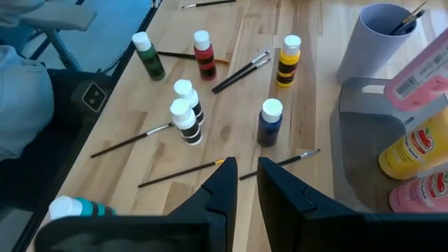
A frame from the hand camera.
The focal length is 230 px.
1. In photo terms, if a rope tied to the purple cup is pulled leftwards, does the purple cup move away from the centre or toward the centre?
toward the centre
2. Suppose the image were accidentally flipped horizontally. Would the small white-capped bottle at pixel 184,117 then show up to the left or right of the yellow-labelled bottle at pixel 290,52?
right
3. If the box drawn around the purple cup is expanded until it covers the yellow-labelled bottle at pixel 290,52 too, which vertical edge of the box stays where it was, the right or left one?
right
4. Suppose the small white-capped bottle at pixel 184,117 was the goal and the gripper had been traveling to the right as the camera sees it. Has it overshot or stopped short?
overshot
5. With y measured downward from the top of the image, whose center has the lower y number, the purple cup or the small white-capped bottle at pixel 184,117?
the purple cup
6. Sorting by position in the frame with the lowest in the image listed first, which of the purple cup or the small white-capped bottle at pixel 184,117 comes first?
the small white-capped bottle
